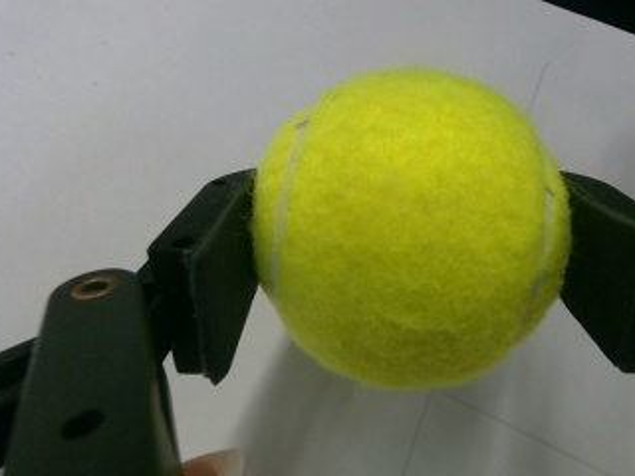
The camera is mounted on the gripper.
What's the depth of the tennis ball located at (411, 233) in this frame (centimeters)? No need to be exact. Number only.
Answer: 6
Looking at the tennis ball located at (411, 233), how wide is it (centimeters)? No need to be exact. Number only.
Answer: 5
